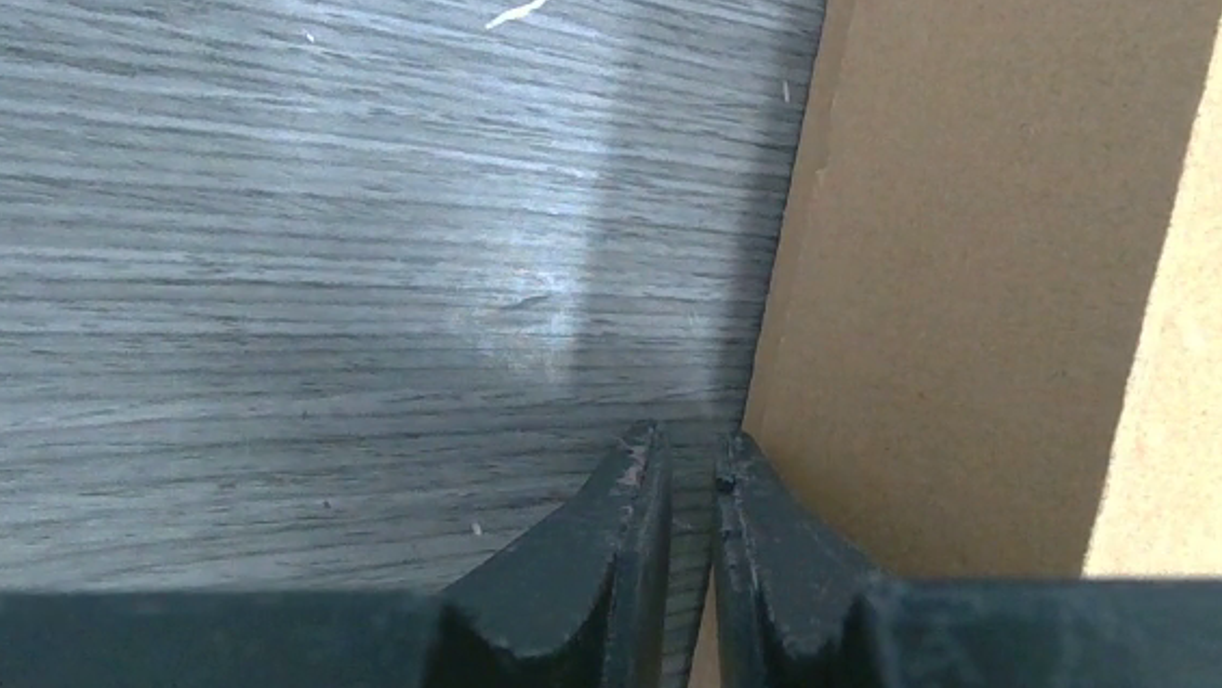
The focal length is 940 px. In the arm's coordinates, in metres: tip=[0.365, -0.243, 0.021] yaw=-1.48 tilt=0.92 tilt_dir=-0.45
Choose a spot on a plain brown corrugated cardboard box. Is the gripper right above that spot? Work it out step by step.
Plain brown corrugated cardboard box: at (1197, 208)
Spot straight below the gripper: (668, 444)
Gap right in the picture ~ 0.027 m
Gap up in the picture ~ 0.038 m
Picture right, in the arm's axes = (cos(yaw), sin(yaw)) = (cos(-1.48), sin(-1.48)) = (0.091, -0.996)
Picture up, in the arm's axes = (-sin(yaw), cos(yaw)) = (0.996, 0.091)
Move = gap right * picture right + gap up * picture up = 0.027 * (0.091, -0.996) + 0.038 * (0.996, 0.091) = (0.040, -0.023) m
Target = tip + move = (0.365, -0.243) + (0.040, -0.023) = (0.405, -0.266) m
Distance to move = sqrt(0.040**2 + (-0.023)**2) = 0.046 m
Lined up (within 0.02 m)? 0.046 >= 0.02, so no
